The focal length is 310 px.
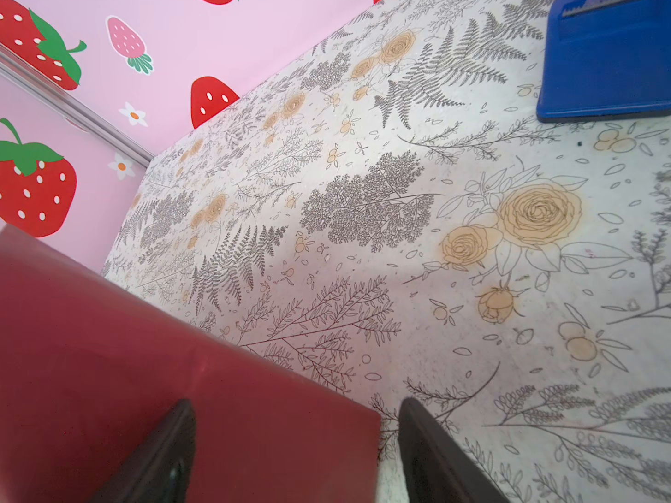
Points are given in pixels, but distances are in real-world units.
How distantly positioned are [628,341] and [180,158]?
0.662 metres

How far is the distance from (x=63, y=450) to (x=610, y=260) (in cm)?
22.5

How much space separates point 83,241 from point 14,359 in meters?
0.750

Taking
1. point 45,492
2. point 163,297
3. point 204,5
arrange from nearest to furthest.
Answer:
point 45,492, point 163,297, point 204,5

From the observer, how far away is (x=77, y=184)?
0.628 meters

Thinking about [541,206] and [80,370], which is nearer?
[80,370]

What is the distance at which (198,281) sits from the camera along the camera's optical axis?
0.368m

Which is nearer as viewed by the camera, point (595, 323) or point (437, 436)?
point (437, 436)

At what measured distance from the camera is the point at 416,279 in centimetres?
21.9

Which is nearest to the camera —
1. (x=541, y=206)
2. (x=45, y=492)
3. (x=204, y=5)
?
(x=45, y=492)

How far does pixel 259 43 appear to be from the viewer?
497 mm

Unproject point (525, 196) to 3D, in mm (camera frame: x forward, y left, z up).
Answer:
(204, -114, 32)

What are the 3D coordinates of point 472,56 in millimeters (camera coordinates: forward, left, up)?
(274, -114, 155)

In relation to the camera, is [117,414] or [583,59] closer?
[117,414]

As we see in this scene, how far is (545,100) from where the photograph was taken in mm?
202

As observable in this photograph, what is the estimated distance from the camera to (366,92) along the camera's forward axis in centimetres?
33.6

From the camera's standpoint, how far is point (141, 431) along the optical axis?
0.077 meters

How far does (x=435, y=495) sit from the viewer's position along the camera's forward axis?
0.078 metres

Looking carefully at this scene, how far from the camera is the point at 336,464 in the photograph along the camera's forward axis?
14.9 cm

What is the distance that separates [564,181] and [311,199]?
197 millimetres

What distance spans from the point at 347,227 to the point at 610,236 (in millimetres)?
161

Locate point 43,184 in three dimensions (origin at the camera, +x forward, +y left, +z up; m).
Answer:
(0.575, 0.614, 0.131)

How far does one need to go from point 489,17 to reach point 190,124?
1.969 feet
